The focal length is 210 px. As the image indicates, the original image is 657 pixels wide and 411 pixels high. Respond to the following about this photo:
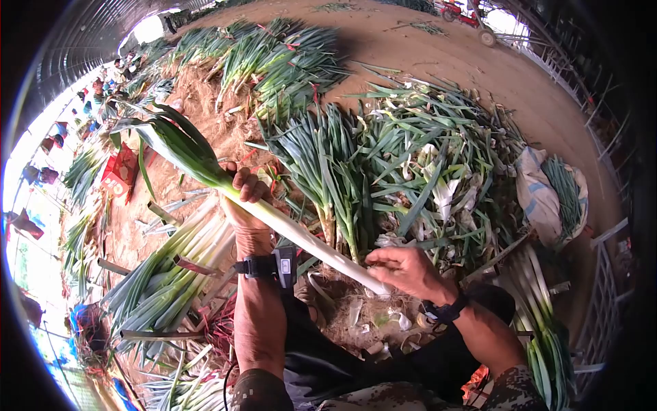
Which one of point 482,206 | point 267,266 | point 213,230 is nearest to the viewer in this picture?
point 267,266

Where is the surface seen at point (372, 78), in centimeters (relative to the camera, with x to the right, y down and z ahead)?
(37.7, -100.5, 142.9)

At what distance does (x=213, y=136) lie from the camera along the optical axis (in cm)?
127.2

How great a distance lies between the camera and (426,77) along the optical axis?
144.9 cm

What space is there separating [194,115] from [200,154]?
1.610 m

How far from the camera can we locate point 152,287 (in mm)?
544

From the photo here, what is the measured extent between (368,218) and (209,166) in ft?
2.213

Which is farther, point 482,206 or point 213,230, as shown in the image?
point 482,206

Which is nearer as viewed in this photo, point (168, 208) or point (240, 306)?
point (240, 306)

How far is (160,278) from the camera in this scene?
0.579 m

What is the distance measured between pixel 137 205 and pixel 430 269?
184.1 centimetres

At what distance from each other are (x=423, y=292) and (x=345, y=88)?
1.492 metres

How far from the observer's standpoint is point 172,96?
1818 millimetres

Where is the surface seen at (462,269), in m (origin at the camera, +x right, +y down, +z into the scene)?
(0.610, 0.288, 0.755)

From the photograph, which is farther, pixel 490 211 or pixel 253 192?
pixel 490 211

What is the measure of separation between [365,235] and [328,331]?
0.424 m

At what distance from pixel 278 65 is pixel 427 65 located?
143.2cm

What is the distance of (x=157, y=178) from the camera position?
121.5 centimetres

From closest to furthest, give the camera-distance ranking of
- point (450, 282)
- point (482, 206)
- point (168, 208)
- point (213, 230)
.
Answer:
point (450, 282) → point (213, 230) → point (482, 206) → point (168, 208)

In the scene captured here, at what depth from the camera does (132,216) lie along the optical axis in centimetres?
107.2

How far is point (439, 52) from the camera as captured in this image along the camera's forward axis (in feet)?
5.842

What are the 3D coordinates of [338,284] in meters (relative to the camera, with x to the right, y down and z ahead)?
(0.056, 0.338, 0.839)

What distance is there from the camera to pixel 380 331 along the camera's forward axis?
27.87 inches
